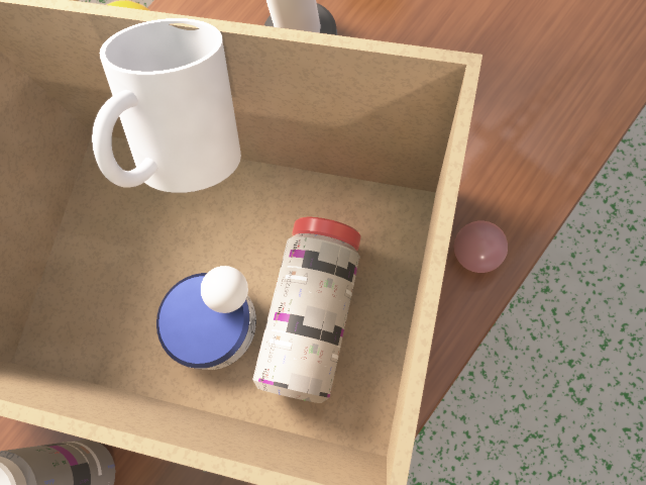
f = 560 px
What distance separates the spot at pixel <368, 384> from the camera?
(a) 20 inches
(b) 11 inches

a

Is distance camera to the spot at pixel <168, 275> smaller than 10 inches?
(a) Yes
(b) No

b

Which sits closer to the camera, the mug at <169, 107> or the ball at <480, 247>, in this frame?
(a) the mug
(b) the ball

a

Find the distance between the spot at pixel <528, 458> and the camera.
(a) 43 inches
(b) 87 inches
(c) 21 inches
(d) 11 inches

a

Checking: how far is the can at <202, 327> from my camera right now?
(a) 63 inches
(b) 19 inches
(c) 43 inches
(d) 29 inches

b

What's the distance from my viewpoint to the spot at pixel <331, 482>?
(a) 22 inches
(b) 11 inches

b

